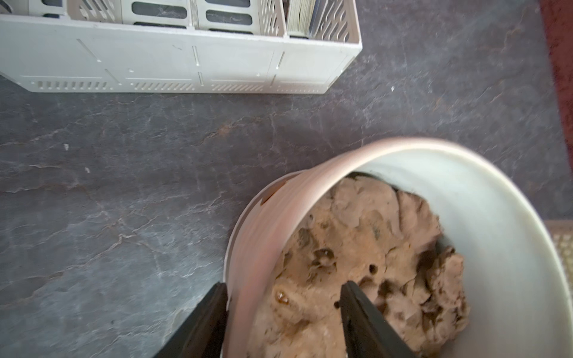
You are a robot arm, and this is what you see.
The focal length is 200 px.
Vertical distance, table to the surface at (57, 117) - 0.0in.
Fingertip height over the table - 6.0in.
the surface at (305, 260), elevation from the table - 4.3in.
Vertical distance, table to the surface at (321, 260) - 4.4in.
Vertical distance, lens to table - 9.8in.
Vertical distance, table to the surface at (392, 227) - 4.5in.
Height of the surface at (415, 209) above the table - 4.5in.
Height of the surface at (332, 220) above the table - 4.3in.
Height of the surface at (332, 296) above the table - 4.6in.
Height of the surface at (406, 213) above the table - 4.4in.
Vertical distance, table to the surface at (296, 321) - 4.4in.
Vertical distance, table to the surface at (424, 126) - 0.0in.
